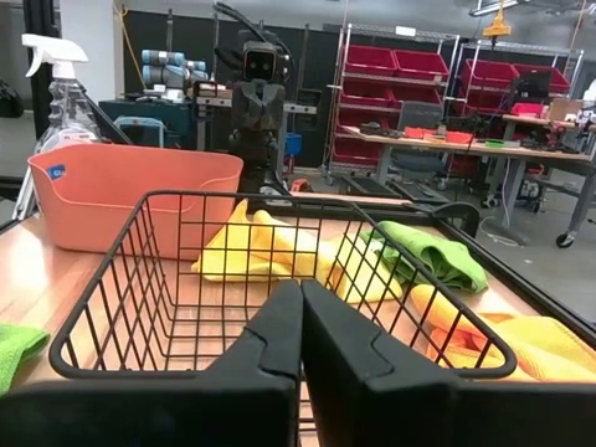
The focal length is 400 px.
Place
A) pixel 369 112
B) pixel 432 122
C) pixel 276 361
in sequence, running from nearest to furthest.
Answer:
1. pixel 276 361
2. pixel 432 122
3. pixel 369 112

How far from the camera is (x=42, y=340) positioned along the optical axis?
318mm

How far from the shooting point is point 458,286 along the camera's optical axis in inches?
21.45

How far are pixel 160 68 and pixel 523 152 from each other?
261.6cm

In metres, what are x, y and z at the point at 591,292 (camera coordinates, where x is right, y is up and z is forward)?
(1.750, -0.413, 2.549)

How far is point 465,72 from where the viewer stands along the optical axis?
4.156 metres

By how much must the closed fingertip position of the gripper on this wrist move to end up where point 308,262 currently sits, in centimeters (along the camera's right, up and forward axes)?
(1.0, -2.7, 36.5)

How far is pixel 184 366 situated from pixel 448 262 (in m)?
0.339

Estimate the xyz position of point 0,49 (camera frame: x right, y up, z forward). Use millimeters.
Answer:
(-3122, 1835, 3943)

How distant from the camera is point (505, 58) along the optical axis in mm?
4457

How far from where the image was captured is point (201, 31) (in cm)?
377.1

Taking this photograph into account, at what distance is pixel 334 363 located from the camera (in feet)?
0.238

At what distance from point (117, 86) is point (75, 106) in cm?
298.2

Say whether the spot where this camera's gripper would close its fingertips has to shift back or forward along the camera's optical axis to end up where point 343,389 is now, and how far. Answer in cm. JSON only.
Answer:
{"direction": "back", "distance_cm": 4.1}

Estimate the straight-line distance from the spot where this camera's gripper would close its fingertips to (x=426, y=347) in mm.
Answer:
347

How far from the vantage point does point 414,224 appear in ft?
2.592

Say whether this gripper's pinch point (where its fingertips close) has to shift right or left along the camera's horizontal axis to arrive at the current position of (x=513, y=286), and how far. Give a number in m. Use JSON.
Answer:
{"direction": "right", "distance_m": 0.287}

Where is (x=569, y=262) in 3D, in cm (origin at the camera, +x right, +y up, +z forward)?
(189.8, -27.5, 298.0)

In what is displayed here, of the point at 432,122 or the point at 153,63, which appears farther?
the point at 432,122

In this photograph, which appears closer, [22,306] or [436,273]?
[22,306]

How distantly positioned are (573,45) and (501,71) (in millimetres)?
1198

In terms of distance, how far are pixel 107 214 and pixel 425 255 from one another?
40.1 cm

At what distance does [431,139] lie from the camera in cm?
300.9

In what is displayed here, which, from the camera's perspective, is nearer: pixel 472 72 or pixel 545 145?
pixel 545 145

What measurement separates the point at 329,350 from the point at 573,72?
560.8 cm

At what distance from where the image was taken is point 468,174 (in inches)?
162.35

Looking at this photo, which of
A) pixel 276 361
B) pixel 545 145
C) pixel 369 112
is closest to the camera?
pixel 276 361
